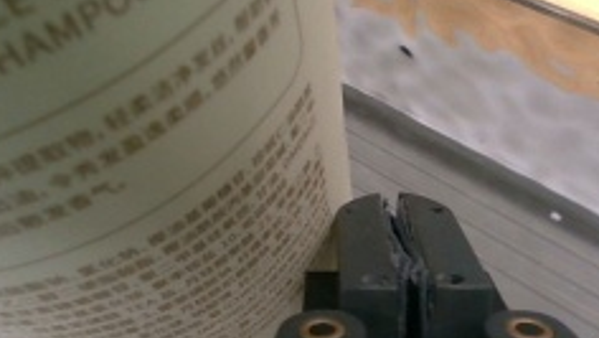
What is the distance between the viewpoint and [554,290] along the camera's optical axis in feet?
0.58

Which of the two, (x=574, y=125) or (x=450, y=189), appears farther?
(x=450, y=189)

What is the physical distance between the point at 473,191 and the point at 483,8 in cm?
7.0

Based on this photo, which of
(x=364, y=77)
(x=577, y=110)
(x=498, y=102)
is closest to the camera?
(x=577, y=110)

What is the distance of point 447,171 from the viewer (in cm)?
21.0

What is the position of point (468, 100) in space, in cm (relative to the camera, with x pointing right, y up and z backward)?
(6.1, 2.5, -19.8)

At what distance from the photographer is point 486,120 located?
0.653ft

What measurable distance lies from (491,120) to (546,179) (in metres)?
0.03

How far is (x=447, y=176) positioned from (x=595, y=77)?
0.223 feet

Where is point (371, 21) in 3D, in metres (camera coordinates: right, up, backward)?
(0.027, 0.053, -0.203)

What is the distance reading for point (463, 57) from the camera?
0.18 meters

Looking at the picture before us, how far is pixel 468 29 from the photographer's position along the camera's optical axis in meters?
0.17

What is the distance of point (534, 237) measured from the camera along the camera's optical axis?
19.0cm

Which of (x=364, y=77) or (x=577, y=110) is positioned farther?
(x=364, y=77)

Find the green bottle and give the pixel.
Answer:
[59,120]

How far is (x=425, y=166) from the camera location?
21.3 centimetres

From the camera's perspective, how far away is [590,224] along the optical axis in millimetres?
188
